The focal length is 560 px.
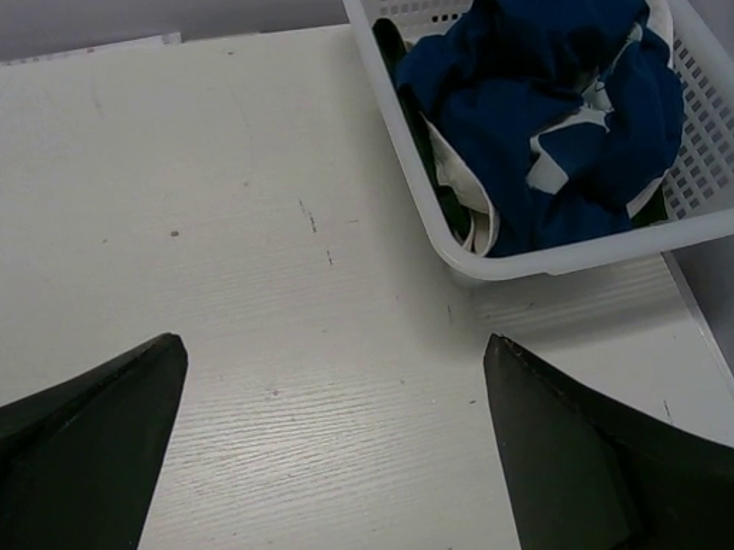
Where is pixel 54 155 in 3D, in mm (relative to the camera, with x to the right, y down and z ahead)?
(-272, -104, 480)

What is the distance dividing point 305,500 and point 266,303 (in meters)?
0.147

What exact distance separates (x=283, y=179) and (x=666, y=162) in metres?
0.291

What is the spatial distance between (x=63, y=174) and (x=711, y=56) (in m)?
0.528

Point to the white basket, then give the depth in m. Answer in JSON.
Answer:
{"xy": [613, 245], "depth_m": 0.330}

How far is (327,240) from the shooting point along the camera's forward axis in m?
0.453

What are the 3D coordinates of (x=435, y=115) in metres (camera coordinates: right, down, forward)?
(0.046, -0.108, 0.380)

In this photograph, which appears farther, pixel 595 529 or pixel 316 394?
pixel 316 394

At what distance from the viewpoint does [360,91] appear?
0.528 meters

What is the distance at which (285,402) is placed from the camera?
392 mm

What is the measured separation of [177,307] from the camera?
0.421m

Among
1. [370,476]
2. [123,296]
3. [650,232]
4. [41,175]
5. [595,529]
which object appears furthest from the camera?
[41,175]

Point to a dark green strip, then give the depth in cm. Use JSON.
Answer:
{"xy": [424, 155], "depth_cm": 37.1}

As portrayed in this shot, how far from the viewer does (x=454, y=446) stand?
1.258 feet

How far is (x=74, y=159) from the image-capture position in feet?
1.569

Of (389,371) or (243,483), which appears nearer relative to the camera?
(243,483)

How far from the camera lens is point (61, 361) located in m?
0.397

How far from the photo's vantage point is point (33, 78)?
519 mm

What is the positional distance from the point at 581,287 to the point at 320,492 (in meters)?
0.254

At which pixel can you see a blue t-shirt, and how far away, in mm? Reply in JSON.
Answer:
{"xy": [542, 95], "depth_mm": 375}
